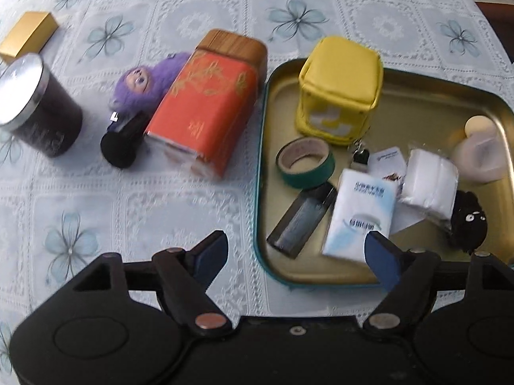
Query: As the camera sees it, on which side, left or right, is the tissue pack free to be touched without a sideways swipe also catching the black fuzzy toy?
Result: left
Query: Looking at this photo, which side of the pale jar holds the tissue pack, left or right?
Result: left
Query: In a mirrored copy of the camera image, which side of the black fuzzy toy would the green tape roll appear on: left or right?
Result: right
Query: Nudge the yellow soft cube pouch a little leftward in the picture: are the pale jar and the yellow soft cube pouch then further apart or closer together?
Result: further apart
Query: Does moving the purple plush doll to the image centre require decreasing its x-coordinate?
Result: no
